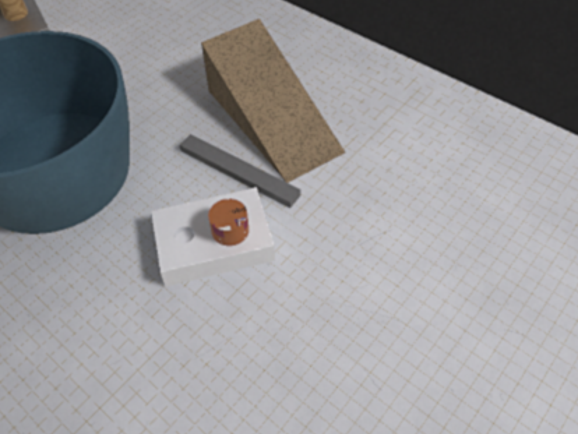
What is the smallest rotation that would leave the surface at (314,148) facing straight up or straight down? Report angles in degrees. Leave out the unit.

23

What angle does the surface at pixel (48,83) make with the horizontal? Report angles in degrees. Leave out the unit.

80

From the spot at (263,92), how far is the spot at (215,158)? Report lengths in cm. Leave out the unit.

7

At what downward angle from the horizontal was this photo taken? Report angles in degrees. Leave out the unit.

54

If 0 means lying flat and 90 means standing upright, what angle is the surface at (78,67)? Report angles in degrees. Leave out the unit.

82

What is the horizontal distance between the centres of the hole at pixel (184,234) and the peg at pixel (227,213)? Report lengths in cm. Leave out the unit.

4

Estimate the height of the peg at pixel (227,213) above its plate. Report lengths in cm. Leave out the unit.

2

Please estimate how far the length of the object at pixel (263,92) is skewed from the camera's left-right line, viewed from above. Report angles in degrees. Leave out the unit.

57

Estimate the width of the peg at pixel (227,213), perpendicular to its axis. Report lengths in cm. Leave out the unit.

3

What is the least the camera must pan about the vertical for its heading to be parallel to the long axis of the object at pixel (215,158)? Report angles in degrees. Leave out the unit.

56

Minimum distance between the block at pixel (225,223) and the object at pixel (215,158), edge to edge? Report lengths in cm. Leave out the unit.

1

